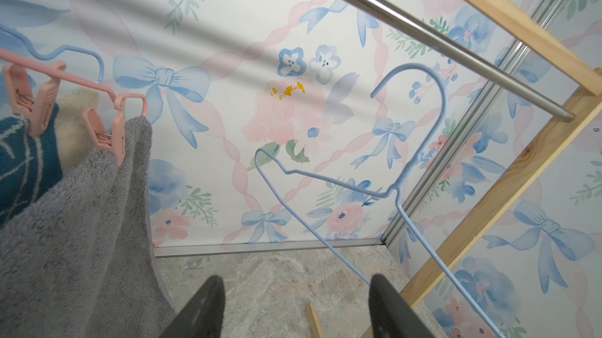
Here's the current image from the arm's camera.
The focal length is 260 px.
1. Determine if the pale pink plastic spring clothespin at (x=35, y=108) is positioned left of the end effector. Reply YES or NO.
YES.
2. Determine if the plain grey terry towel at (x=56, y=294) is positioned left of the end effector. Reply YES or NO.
YES.
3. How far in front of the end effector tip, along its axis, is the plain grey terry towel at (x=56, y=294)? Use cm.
5.1
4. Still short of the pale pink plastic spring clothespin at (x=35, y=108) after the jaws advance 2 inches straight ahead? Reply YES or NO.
YES.
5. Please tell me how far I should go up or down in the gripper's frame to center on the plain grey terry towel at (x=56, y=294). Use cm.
down: 8.2
